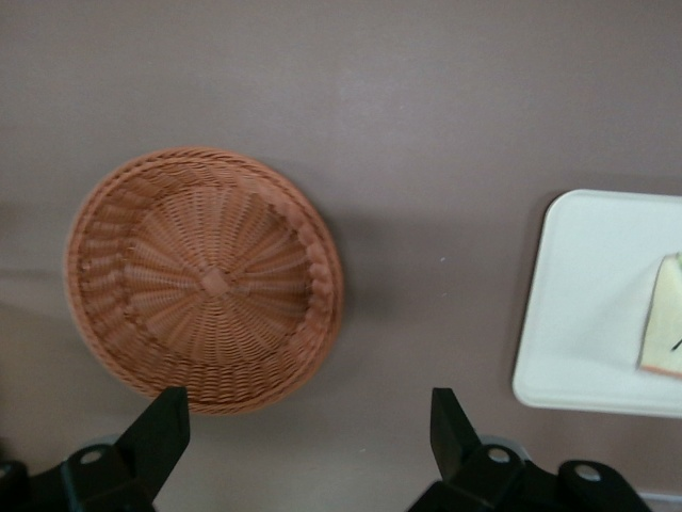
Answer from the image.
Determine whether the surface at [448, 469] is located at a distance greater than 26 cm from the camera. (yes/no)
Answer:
No
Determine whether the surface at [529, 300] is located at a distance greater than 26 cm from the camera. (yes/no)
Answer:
Yes
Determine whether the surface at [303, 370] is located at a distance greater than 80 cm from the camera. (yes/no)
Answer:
No
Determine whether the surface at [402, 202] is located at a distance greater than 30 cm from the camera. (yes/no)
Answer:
Yes
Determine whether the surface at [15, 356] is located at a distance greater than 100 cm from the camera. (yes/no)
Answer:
No
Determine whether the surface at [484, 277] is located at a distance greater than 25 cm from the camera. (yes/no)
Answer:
Yes
